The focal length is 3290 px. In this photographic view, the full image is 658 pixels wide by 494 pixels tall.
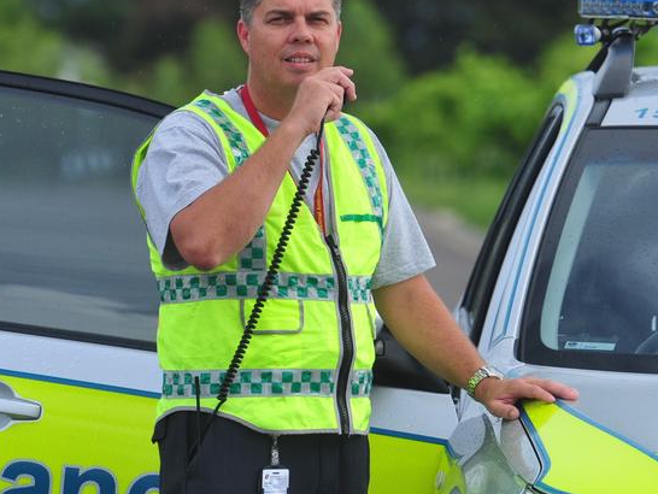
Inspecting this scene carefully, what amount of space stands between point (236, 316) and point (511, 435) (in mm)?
524

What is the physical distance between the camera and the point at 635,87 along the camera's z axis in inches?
293

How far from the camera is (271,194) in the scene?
5.16 metres

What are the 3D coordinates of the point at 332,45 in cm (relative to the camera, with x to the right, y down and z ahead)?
(1, -35, 565)

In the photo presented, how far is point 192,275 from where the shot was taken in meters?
5.52

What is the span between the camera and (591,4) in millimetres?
7005

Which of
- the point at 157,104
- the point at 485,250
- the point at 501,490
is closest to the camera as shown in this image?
the point at 501,490

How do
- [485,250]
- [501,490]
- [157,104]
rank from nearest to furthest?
[501,490] → [157,104] → [485,250]

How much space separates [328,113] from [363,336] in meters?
0.52

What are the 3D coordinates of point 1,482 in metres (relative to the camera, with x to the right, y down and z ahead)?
(-0.66, 0.47, 6.62)

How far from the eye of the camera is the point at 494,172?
6192 centimetres

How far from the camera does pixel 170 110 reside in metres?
7.06

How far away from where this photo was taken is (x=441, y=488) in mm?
6250

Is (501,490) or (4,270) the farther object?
(4,270)

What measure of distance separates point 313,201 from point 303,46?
30 cm

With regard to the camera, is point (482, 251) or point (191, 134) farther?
point (482, 251)

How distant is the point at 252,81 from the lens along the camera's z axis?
18.8ft

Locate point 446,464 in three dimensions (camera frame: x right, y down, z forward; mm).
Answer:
(225, 416, 6297)

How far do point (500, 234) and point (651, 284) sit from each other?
186 cm

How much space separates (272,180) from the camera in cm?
516

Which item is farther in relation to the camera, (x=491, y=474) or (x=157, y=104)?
(x=157, y=104)

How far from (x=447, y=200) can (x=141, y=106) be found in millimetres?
47451

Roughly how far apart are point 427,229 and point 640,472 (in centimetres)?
3928
